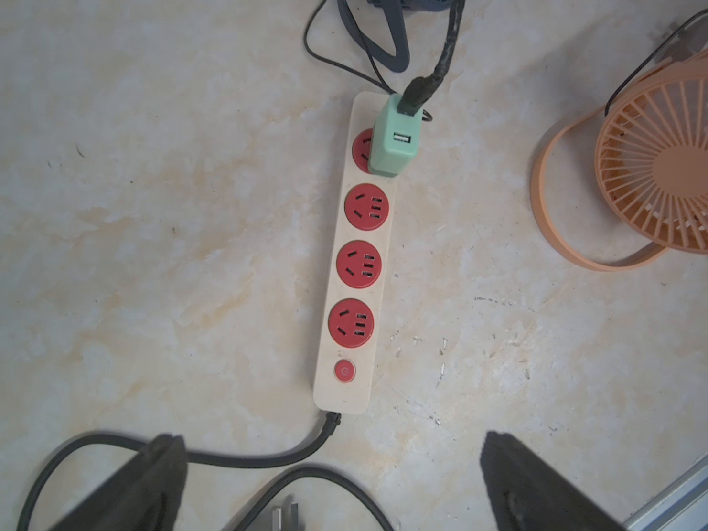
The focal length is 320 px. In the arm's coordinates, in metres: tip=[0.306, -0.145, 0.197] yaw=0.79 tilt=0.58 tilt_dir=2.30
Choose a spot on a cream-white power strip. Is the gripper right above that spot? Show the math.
Cream-white power strip: at (355, 276)
Where the gripper would land: (315, 348)
Offset right in the image ≈ 0.031 m
Offset up in the image ≈ 0.056 m
Image right, in the arm's axes = (cos(yaw), sin(yaw)) = (cos(0.79), sin(0.79)) = (0.704, 0.710)
Image up, in the arm's axes = (-sin(yaw), cos(yaw)) = (-0.710, 0.704)
Move = offset right × image right + offset up × image up = 0.031 × (0.704, 0.710) + 0.056 × (-0.710, 0.704) = (-0.018, 0.061) m
New position = tip + move = (0.306, -0.145) + (-0.018, 0.061) = (0.288, -0.084) m
Distance to move = √((-0.018)² + 0.061²) = 0.064 m
Lined up (within 0.02 m)? 0.064 ≥ 0.02, so no
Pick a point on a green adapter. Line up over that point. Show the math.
Green adapter: at (393, 145)
Where the gripper would land: (315, 348)
Offset right in the image ≈ 0.052 m
Offset up in the image ≈ 0.137 m
Image right, in the arm's axes = (cos(yaw), sin(yaw)) = (cos(0.79), sin(0.79)) = (0.704, 0.710)
Image up, in the arm's axes = (-sin(yaw), cos(yaw)) = (-0.710, 0.704)
Move = offset right × image right + offset up × image up = 0.052 × (0.704, 0.710) + 0.137 × (-0.710, 0.704) = (-0.061, 0.133) m
New position = tip + move = (0.306, -0.145) + (-0.061, 0.133) = (0.245, -0.012) m
Distance to move = √((-0.061)² + 0.133²) = 0.146 m
Lined up before the move (within 0.02 m)? 0.146 ≥ 0.02, so no
